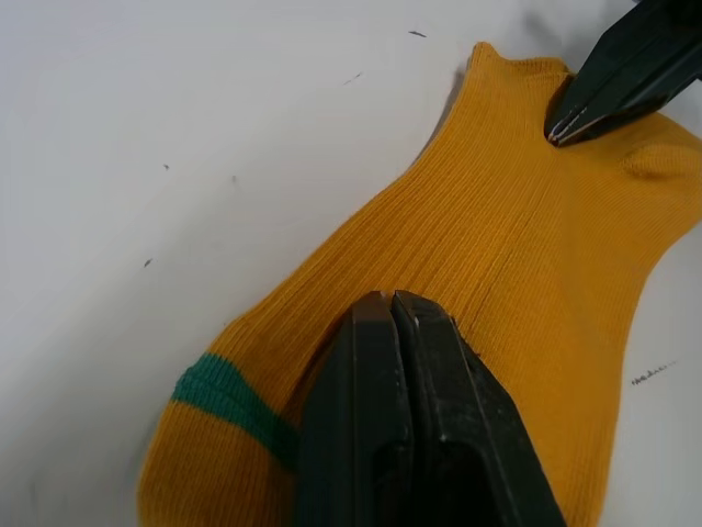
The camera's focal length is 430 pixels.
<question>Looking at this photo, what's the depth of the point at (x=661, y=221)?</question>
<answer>14.5 cm</answer>
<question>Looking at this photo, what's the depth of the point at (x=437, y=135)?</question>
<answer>13.4 cm</answer>
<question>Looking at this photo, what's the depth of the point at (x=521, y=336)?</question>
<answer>10.6 cm</answer>
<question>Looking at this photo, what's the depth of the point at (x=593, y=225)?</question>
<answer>13.7 cm</answer>
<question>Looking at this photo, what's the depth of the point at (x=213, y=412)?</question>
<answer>7.6 cm</answer>
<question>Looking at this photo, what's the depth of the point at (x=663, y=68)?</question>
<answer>14.3 cm</answer>
